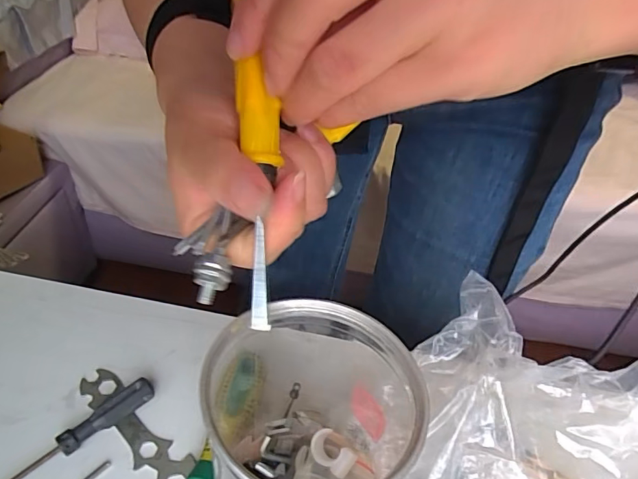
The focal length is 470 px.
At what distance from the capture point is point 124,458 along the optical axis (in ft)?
0.991

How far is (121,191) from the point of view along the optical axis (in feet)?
3.288

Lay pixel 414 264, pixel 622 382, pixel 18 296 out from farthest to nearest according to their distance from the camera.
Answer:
pixel 414 264 → pixel 18 296 → pixel 622 382

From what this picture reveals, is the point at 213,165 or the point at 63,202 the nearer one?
the point at 213,165

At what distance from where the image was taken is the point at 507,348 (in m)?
0.316

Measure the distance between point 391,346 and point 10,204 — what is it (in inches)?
36.29

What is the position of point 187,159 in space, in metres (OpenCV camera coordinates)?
(-0.054, -0.032, 0.189)

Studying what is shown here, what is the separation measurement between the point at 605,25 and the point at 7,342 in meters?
0.432

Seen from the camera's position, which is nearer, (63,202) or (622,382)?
(622,382)

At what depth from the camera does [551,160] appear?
407 millimetres

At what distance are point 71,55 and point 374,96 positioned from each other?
1328 mm

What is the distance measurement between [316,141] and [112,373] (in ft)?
0.863

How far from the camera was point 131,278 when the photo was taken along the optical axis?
48.46 inches

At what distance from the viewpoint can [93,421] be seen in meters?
0.306

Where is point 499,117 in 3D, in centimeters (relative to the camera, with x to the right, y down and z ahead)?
(14.8, -10.1, 42.2)

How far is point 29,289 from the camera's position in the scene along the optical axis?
39.1 cm

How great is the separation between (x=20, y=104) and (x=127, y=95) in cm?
23.6

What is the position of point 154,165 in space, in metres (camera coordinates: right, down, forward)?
(-0.375, -0.167, 1.040)

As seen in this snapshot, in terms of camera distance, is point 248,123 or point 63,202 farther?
point 63,202

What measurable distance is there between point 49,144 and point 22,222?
0.594ft

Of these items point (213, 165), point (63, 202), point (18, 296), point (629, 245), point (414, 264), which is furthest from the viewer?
point (63, 202)

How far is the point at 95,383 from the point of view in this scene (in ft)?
1.120

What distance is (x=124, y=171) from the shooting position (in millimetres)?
1008
